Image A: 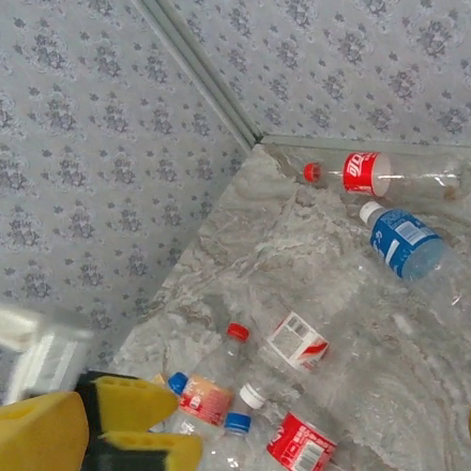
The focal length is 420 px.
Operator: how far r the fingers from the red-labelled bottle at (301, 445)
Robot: approximately 36.3 centimetres
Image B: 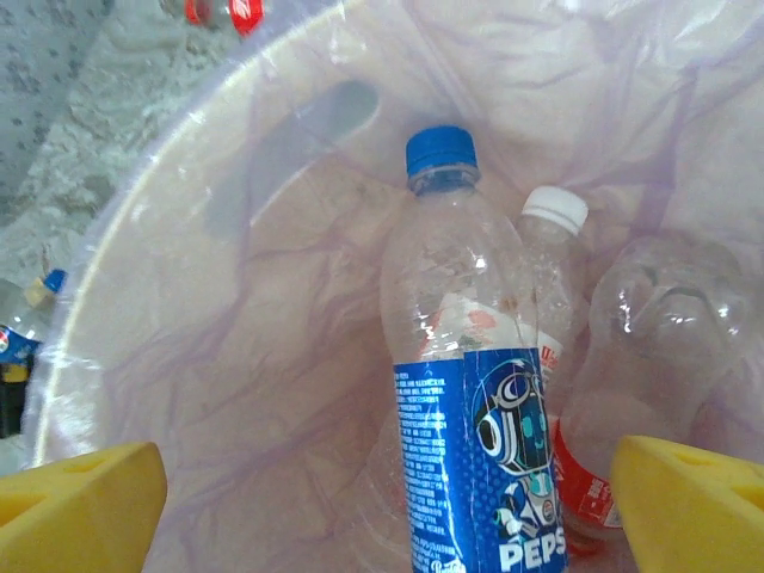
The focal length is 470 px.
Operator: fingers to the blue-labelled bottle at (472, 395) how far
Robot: approximately 7.1 centimetres
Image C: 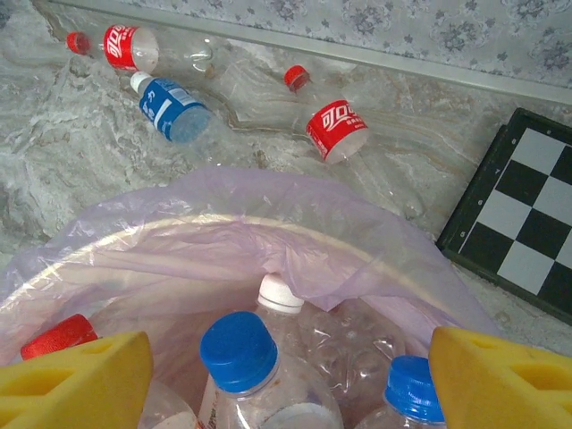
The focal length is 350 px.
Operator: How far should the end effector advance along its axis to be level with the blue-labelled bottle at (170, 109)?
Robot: approximately 38.2 centimetres
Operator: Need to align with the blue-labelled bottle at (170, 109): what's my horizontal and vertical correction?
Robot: left by 14.6 centimetres; up by 0.6 centimetres
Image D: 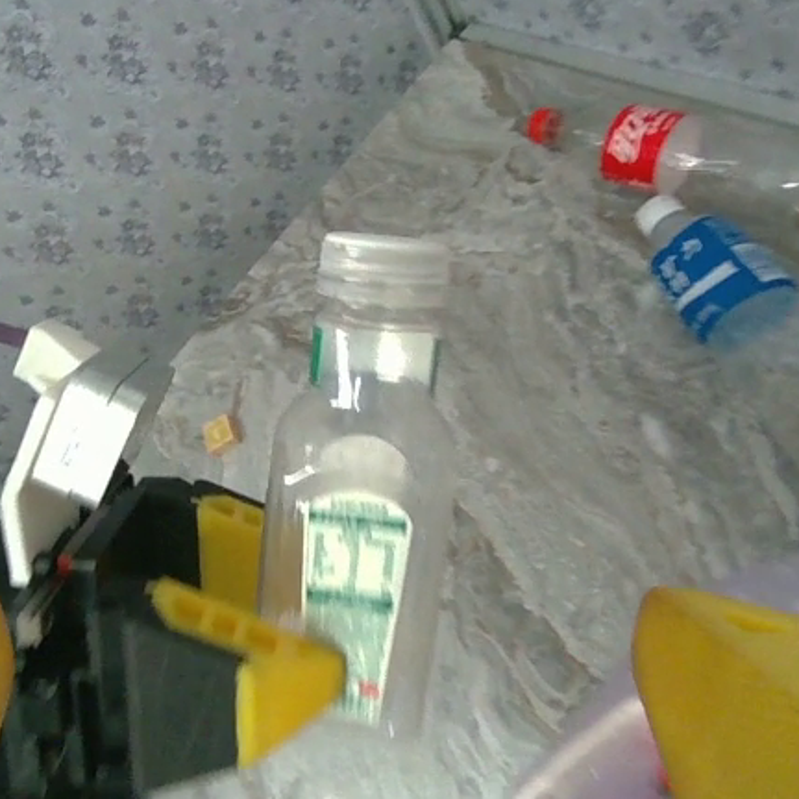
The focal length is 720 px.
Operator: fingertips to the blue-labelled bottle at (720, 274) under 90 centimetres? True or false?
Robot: true
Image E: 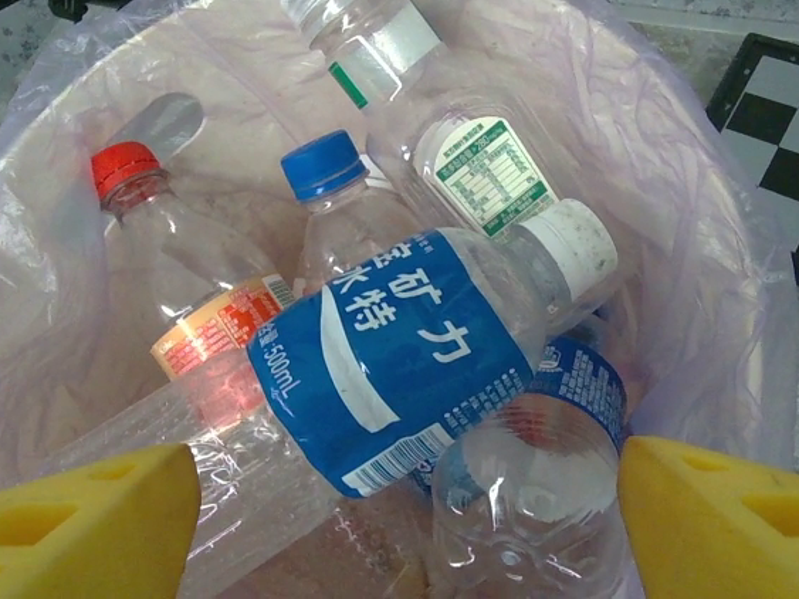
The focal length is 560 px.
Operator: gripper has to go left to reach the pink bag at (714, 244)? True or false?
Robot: false
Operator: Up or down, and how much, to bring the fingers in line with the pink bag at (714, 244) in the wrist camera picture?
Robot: up by 1.6 centimetres
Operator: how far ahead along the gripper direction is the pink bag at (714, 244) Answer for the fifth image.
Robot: approximately 5.8 centimetres
